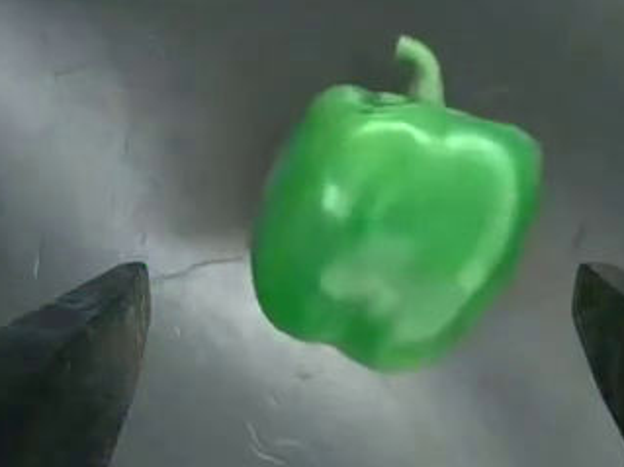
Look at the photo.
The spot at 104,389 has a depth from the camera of 3.6 in.
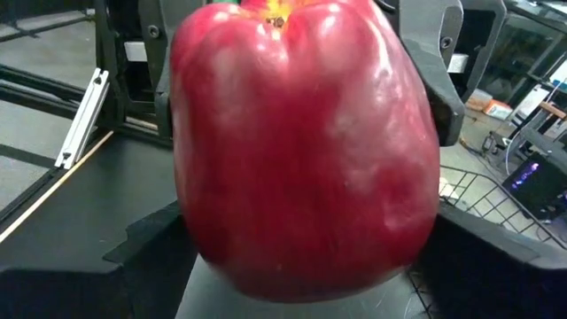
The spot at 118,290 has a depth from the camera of 2.3 in.
